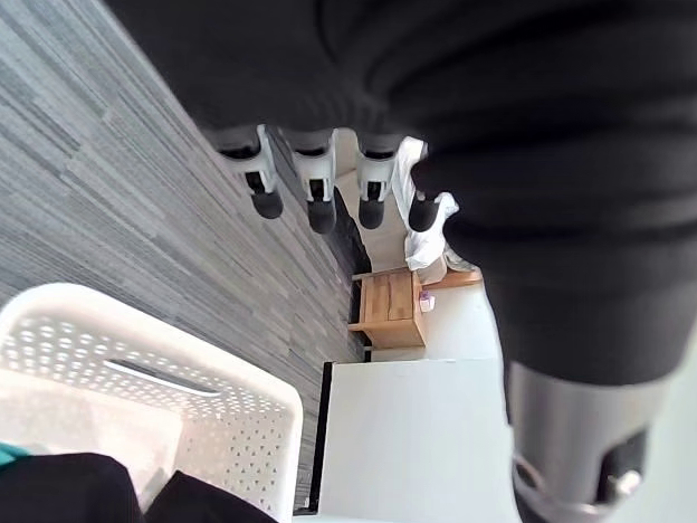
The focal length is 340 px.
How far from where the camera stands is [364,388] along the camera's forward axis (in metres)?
1.61

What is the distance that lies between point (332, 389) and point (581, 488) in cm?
170.1

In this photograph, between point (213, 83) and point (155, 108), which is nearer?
point (213, 83)

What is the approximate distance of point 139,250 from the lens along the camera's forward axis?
80.9 cm

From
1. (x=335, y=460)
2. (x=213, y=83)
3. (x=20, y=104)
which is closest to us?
(x=213, y=83)

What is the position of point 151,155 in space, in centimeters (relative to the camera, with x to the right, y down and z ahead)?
(-49.9, -26.7, 87.6)

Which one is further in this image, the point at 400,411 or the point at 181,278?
the point at 400,411

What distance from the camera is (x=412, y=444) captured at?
140.9 cm

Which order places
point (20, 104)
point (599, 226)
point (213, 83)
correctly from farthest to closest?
1. point (20, 104)
2. point (213, 83)
3. point (599, 226)

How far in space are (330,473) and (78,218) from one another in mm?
1343

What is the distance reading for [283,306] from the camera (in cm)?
141.4

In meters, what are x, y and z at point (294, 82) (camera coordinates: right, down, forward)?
(-0.010, -0.034, 0.066)

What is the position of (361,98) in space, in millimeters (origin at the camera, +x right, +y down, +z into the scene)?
(2, -31, 64)

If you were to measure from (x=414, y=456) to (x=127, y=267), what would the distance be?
1.27 metres

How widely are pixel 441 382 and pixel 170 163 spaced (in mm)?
1350

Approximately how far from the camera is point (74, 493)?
0.19 metres

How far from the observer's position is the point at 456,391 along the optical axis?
1468 millimetres

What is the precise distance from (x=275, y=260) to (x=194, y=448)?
3.672 ft

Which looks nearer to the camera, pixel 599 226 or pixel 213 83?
pixel 599 226

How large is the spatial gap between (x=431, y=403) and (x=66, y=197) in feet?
4.71

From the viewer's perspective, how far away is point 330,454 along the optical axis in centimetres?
149.2

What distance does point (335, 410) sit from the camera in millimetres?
1591

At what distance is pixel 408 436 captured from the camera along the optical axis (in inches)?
56.24
